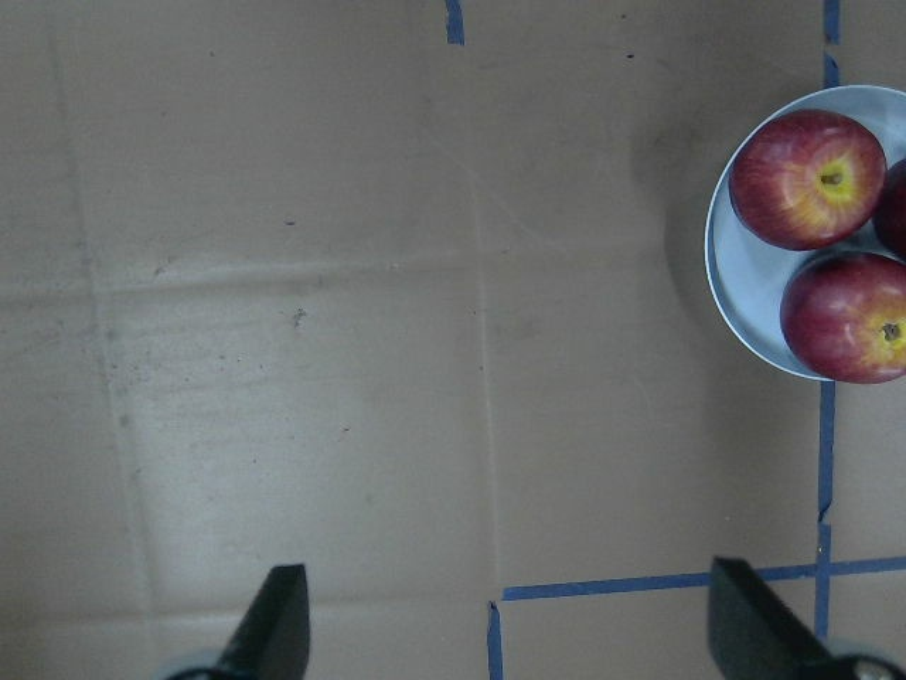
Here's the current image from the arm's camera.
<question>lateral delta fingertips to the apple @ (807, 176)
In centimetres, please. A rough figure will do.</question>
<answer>18 centimetres to the right.</answer>
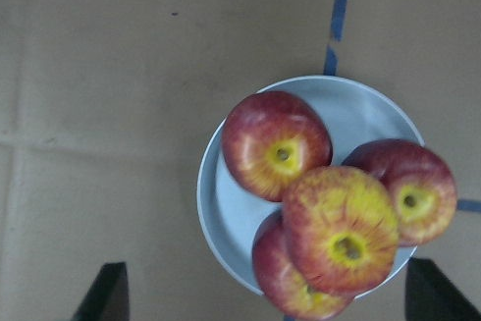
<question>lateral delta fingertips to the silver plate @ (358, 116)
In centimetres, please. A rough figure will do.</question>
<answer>9 centimetres to the right.</answer>
